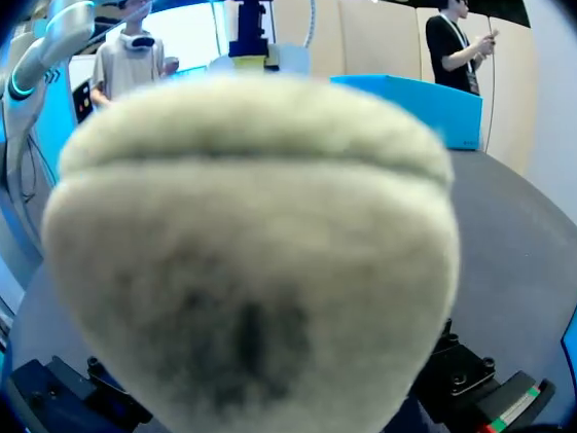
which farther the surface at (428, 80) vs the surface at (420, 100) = surface at (428, 80)
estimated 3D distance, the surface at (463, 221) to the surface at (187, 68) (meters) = 2.0
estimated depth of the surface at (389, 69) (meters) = 1.6
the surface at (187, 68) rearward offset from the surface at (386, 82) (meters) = 1.1
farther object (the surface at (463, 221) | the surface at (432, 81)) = surface at (432, 81)
